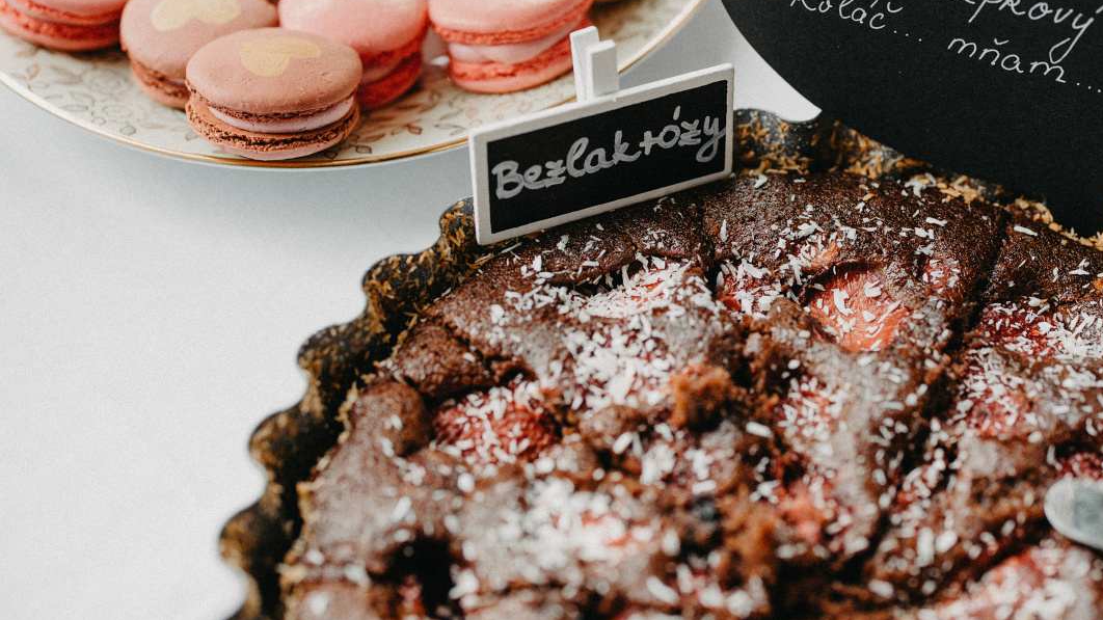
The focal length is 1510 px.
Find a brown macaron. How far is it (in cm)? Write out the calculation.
Pixel: (273, 92)
Endpoints: (190, 95), (355, 90)
Apparent size = sqrt((355 - 190)^2 + (95 - 90)^2) = 165 px
Physical size: about 4.2 cm
Depth = focal length * physical size / apparent size = 1510 * 4.2 / 165 = 38.4 cm
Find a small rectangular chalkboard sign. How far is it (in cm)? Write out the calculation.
Pixel: (601, 153)
Endpoints: (476, 195), (731, 110)
Apparent size = sqrt((731 - 476)^2 + (195 - 110)^2) = 269 px
Physical size: about 6.3 cm
Depth = focal length * physical size / apparent size = 1510 * 6.3 / 269 = 35.4 cm
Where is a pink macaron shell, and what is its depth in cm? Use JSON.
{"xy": [511, 0], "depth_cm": 41.5}
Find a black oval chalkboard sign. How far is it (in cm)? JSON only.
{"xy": [997, 7], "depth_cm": 34.0}
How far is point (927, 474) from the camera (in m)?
0.320
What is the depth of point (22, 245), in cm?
40.3
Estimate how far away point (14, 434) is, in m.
0.364
